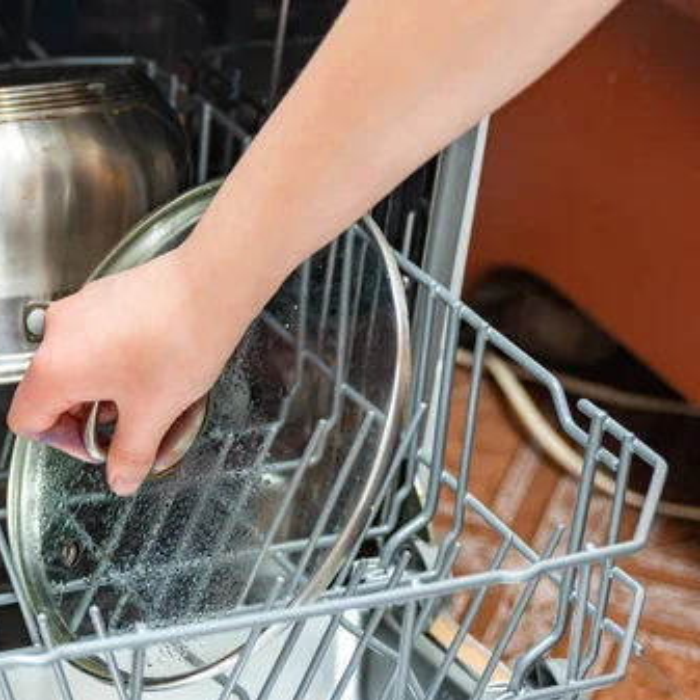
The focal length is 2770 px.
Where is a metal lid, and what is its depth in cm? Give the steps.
Position in the image: (233, 474)
Endpoints: (79, 665), (395, 266)
Size in pixels = √((395 - 79)² + (665 - 266)²) = 509 px
Real size ≈ 24.0 cm
Depth = focal length × real size / size in pixels = 2770 × 24.0 / 509 = 130.6 cm
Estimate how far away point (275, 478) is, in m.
1.316
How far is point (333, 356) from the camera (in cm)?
133.2
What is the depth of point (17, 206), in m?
1.397
